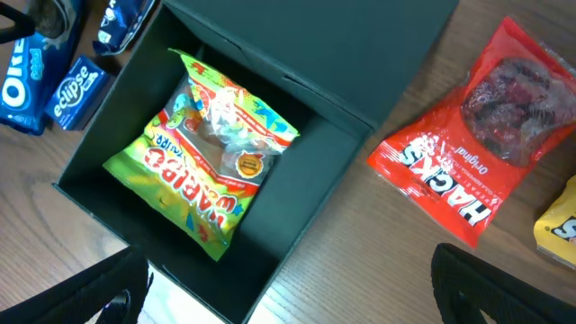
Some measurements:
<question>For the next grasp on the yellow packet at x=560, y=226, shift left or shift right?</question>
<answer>Right</answer>
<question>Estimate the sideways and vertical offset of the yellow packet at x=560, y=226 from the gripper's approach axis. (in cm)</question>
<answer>Right: 22.3 centimetres, then down: 7.5 centimetres</answer>
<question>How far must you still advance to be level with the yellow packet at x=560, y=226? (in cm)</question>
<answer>12.2 centimetres</answer>
